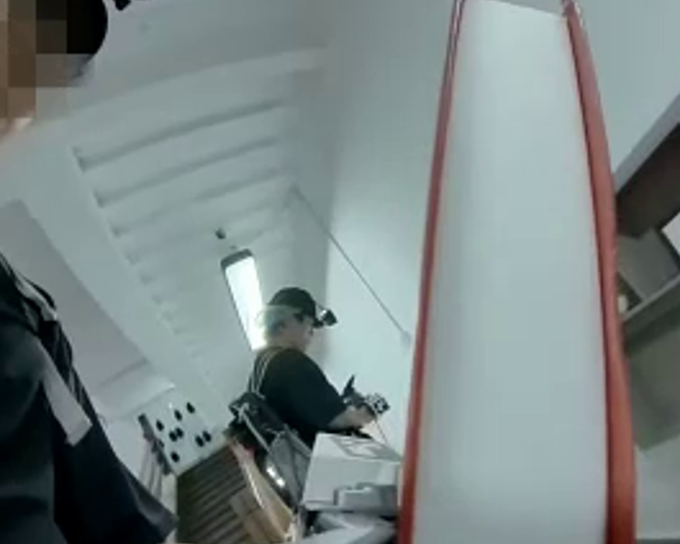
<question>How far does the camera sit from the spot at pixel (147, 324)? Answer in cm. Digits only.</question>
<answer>264.3</answer>
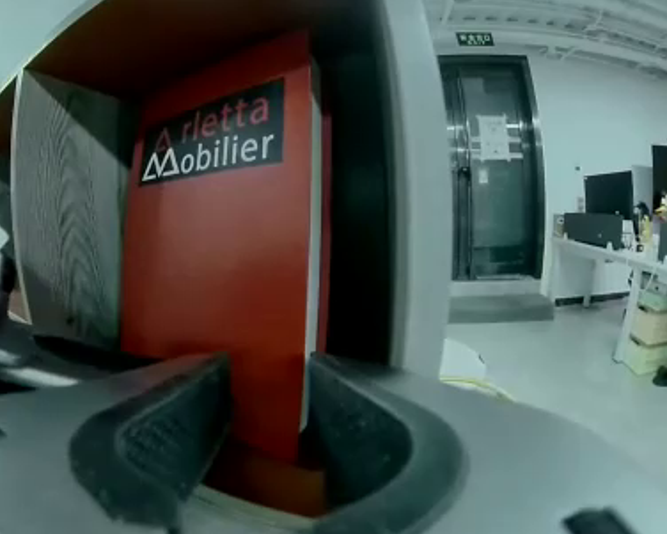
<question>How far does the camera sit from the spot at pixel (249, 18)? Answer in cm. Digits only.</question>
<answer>11.2</answer>
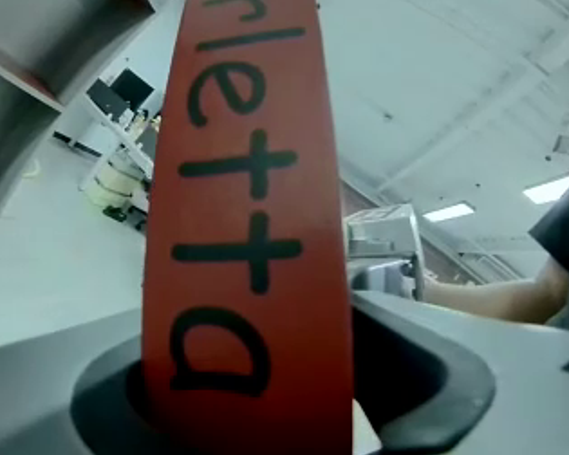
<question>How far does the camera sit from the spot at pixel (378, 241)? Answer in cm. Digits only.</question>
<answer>24.2</answer>
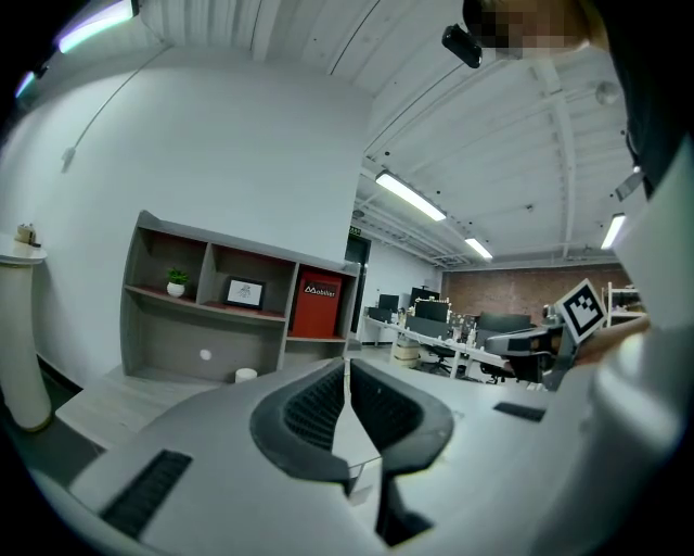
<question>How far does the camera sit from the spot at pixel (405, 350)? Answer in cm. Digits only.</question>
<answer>275.8</answer>
